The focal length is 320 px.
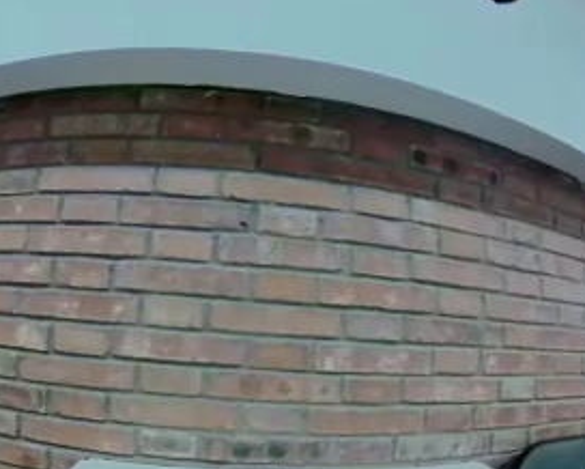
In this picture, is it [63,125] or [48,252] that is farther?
[63,125]

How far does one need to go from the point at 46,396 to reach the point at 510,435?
959 millimetres

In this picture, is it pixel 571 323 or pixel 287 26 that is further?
pixel 571 323

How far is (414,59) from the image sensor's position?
54.8cm

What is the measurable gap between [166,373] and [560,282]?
0.888 metres

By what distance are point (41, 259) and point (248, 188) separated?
39.8 cm

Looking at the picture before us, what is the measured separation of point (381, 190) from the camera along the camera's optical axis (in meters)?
0.628

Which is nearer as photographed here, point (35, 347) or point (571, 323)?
point (35, 347)

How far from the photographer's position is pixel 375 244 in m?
0.599

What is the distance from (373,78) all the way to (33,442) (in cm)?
87.8

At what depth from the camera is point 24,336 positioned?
457mm

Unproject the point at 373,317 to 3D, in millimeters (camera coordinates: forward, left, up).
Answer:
(565, -147, -145)

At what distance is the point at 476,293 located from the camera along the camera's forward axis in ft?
2.010

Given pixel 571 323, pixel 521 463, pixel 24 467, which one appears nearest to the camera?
pixel 24 467

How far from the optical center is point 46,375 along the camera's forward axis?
0.446 metres

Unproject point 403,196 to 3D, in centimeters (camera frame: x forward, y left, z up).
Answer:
(63.3, -21.4, 7.8)

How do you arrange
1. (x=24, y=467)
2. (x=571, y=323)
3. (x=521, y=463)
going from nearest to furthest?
(x=24, y=467), (x=521, y=463), (x=571, y=323)

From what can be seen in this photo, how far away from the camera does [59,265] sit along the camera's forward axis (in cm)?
50.1

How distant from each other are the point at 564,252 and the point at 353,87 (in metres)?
0.634

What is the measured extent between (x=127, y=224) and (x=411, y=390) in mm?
602

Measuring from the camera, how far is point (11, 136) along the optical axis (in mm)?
547

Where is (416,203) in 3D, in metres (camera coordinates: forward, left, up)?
(0.635, -0.241, 0.067)

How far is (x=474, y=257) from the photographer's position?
2.071ft
